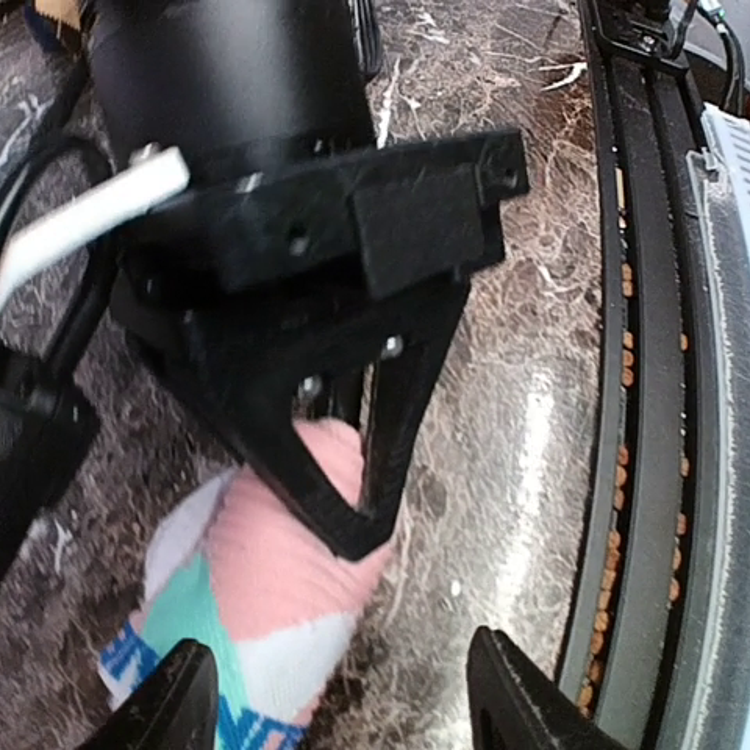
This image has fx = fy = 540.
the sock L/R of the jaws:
Left
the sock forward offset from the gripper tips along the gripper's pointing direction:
2.5 centimetres
